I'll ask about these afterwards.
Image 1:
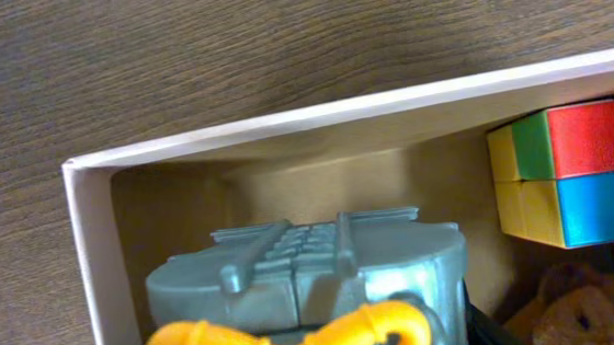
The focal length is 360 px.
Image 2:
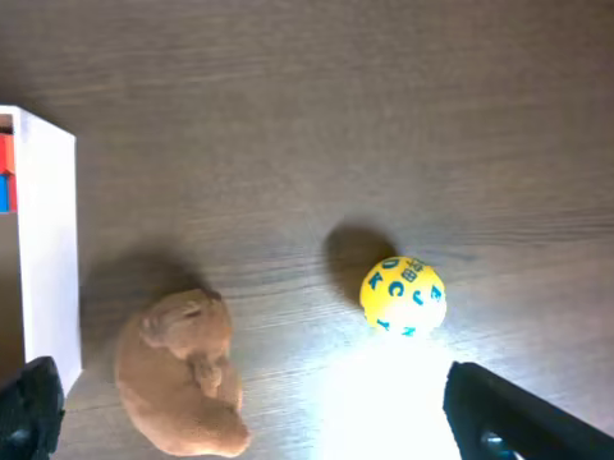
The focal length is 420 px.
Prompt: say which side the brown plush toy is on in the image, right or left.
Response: left

